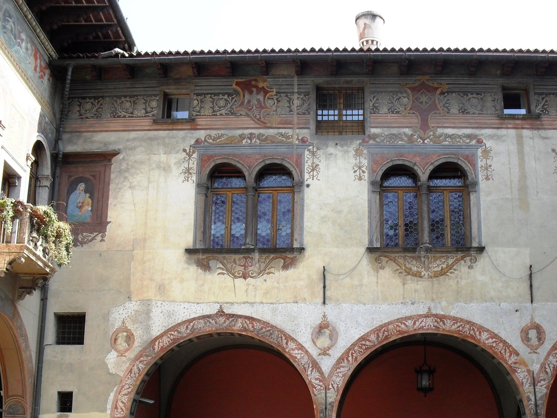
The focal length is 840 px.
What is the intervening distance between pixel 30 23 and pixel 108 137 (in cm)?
253

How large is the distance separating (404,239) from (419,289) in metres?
1.04

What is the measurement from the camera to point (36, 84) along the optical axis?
14.6 m

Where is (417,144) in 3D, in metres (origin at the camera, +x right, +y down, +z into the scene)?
(2.52, -1.16, 15.10)

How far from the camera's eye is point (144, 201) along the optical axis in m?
15.1

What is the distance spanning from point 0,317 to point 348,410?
691 cm

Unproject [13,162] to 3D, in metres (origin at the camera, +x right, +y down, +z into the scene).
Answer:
(-4.27, -0.74, 13.55)

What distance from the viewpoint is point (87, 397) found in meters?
14.1

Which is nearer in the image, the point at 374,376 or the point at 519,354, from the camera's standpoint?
the point at 519,354

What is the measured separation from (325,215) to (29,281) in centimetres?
510

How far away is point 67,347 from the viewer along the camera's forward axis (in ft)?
47.1

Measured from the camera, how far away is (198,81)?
15803 mm

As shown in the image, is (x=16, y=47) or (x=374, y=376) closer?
(x=16, y=47)

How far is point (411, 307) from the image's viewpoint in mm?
14142

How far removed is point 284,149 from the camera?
15203 millimetres

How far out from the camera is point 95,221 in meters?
15.0

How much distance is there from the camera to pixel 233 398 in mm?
16722

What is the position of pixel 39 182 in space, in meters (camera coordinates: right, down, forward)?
(-4.28, -0.47, 15.03)

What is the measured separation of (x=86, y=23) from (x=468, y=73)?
23.1ft

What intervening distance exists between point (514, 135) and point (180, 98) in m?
6.27
